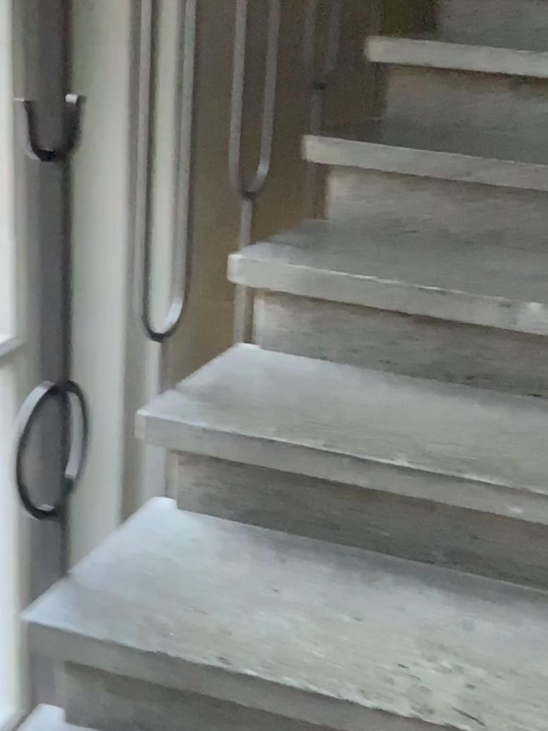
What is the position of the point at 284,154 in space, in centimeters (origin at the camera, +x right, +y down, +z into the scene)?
(3, -57, 304)

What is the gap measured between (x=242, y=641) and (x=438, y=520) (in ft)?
1.10

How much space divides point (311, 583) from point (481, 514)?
24 cm

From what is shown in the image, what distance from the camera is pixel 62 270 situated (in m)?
2.24

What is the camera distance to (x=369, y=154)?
207 centimetres

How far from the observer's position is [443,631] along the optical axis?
4.58 feet

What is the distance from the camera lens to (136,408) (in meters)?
2.34

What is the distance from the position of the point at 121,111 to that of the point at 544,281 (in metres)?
0.91

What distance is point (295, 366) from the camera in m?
1.82

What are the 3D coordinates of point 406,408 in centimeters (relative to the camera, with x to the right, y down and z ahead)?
(20, 6, 167)

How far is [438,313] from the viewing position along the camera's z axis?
5.69ft

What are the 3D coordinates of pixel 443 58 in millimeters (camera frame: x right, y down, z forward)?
(346, -623, 2290)

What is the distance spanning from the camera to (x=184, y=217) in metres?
2.46

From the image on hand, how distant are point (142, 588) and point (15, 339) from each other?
15.0 inches

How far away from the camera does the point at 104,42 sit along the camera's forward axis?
2.16m

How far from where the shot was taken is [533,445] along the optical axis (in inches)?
60.8
